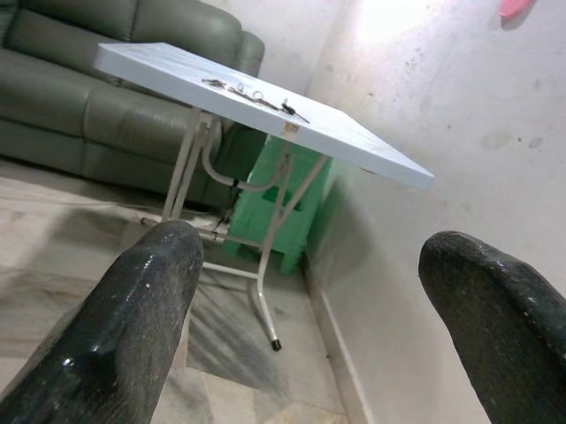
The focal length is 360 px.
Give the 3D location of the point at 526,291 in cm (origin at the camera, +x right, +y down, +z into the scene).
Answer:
(4.6, 1.5, 6.8)

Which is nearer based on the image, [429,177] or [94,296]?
[94,296]

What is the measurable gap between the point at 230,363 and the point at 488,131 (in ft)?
3.15

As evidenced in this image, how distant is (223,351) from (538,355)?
113.4 centimetres

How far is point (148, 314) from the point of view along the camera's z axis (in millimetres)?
66

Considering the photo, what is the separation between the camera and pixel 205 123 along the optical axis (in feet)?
3.91

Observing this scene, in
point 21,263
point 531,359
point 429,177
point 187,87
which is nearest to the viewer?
point 531,359

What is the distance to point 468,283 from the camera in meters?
0.08

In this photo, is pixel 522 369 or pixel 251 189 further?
pixel 251 189

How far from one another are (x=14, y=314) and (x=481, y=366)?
1.16 metres

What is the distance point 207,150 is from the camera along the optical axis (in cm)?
119.9

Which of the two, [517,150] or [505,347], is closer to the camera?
[505,347]

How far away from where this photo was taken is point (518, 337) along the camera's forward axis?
0.216 feet

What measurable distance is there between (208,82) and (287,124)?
0.643ft

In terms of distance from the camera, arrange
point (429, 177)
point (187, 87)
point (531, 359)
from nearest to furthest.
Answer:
point (531, 359) < point (187, 87) < point (429, 177)

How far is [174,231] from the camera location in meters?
0.09

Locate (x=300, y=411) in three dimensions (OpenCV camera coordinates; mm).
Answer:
(43, 569, 1023)

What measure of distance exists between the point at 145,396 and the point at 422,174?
0.90 meters

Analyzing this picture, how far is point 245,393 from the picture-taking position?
100.4 cm

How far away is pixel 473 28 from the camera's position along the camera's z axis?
106.5cm

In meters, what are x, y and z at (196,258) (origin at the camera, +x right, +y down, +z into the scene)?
(-0.024, 0.012, 0.096)

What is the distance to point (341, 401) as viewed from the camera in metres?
1.11
